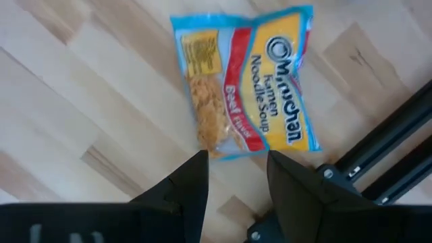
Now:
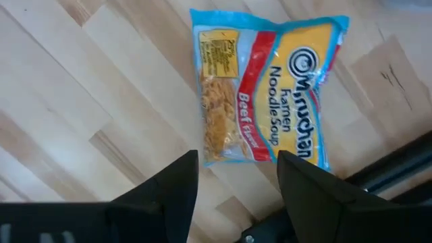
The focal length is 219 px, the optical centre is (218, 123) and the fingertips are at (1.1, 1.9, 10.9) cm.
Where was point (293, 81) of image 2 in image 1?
[273, 66]
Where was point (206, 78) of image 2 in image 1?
[192, 78]
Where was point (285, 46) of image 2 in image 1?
[261, 37]
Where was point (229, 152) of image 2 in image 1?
[224, 147]
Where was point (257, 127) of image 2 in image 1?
[247, 117]
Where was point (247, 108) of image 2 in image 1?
[235, 99]
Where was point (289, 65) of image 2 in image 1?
[267, 53]
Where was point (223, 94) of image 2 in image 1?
[210, 91]
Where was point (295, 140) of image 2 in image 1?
[284, 122]
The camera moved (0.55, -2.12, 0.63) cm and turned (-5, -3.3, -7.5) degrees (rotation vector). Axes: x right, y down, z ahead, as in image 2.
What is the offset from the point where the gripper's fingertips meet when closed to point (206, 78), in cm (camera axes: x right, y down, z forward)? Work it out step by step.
In image 1: (192, 78)
Lens distortion: small
With the camera's turn undone = (192, 78) rotated by (5, 3.3, 7.5) degrees = (212, 56)
Shift in y = 56 - 78 = -22 px
Pixels from centre = 56 - 123 = -67 px
Depth = (focal length × move down - pixels from centre × move ahead) / shift = (219 × (-2.12) - (-67) × 0.63) / (-22) = (-464.28 - (-42.21)) / (-22) = -422.07 / (-22) = 19.2 cm
Right of the camera = (x - centre x) × depth / focal length = (206 - 218) × 19.2 / 219 = -1.1 cm
Down from the camera = (y - centre y) × depth / focal length = (78 - 123) × 19.2 / 219 = -3.9 cm
From the fingertips = (right, down, depth) - fingertips = (-1.1, -3.9, 19.2) - (1.1, 1.9, 10.9) = (-2.2, -5.8, 8.3) cm
If I closed now, would that point be between the fingertips? no
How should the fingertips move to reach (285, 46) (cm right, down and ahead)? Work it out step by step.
In image 1: (261, 37)
Lens distortion: small
With the camera's turn undone = (261, 37) rotated by (5, 3.3, 7.5) degrees = (289, 20)
Shift in y = 20 - 46 = -26 px
Pixels from centre = 20 - 123 = -103 px
Depth = (focal length × move down - pixels from centre × move ahead) / shift = (219 × (-2.12) - (-103) × 0.63) / (-26) = (-464.28 - (-64.89)) / (-26) = -399.39 / (-26) = 15.4 cm
Right of the camera = (x - centre x) × depth / focal length = (285 - 218) × 15.4 / 219 = 4.7 cm
Down from the camera = (y - centre y) × depth / focal length = (46 - 123) × 15.4 / 219 = -5.4 cm
From the fingertips = (right, down, depth) - fingertips = (4.7, -5.4, 15.4) - (1.1, 1.9, 10.9) = (3.6, -7.3, 4.5) cm
If I closed now, would that point be between the fingertips? no
